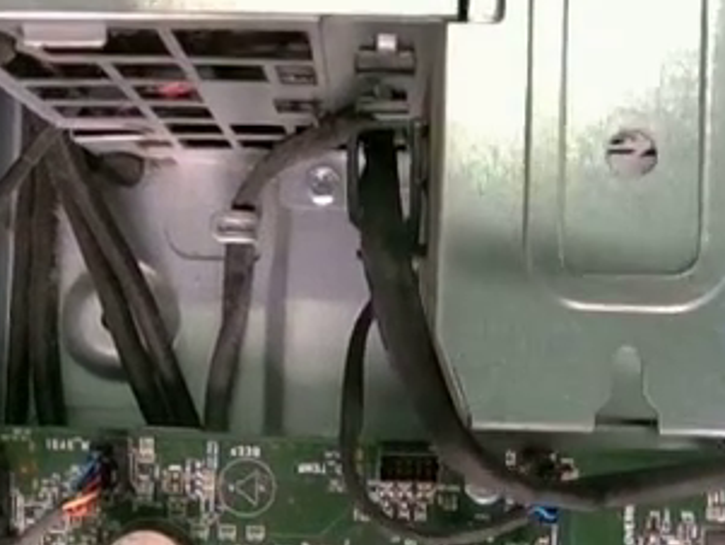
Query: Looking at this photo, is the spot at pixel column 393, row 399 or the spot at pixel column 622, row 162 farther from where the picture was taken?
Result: The spot at pixel column 393, row 399
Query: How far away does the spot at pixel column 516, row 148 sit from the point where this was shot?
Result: Roughly 12.4cm
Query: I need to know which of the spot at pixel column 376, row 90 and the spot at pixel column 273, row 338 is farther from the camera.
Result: The spot at pixel column 273, row 338
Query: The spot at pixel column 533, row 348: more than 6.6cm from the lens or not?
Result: Yep
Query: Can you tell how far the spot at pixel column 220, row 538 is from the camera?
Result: Roughly 20.1cm
